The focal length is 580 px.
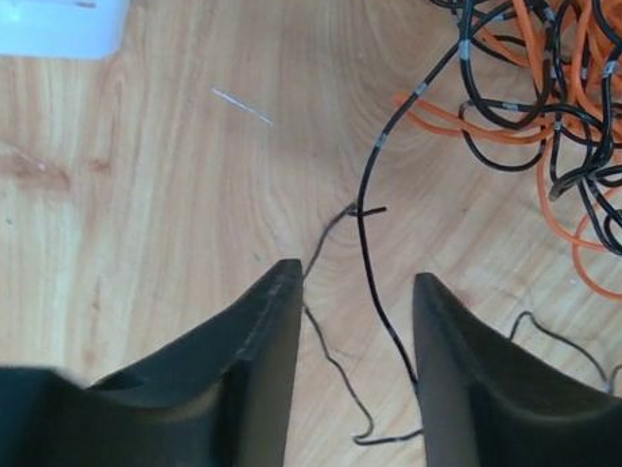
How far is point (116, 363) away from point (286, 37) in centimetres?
19.0

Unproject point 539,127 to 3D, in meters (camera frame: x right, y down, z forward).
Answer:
(0.068, -0.031, 0.166)

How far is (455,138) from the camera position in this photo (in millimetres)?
180

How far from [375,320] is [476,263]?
0.049 metres

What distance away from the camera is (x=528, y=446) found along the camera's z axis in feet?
0.153

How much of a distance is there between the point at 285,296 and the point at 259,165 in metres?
0.096

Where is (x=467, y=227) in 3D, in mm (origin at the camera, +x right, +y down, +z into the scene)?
(54, -2, 197)

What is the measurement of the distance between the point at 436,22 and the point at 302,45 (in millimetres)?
41

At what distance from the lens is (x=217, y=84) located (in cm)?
19.2

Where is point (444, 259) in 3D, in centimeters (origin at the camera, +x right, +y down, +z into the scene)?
(4.8, 0.9, 20.7)

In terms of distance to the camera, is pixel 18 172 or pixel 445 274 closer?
pixel 445 274

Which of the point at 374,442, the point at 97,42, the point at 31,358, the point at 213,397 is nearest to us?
the point at 213,397

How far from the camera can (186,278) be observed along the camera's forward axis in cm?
24.7

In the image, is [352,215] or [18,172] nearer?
[352,215]

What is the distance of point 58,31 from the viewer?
0.151m

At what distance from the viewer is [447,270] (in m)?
0.210

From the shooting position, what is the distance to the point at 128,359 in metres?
0.289

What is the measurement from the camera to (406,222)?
0.664ft

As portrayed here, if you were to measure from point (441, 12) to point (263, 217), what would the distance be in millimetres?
98

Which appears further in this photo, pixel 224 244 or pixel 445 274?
pixel 224 244

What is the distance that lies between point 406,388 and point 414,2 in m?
0.159

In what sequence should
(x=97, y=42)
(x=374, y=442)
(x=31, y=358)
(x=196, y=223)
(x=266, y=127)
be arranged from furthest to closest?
(x=31, y=358) → (x=374, y=442) → (x=196, y=223) → (x=266, y=127) → (x=97, y=42)

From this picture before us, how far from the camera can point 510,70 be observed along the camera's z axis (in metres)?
0.163
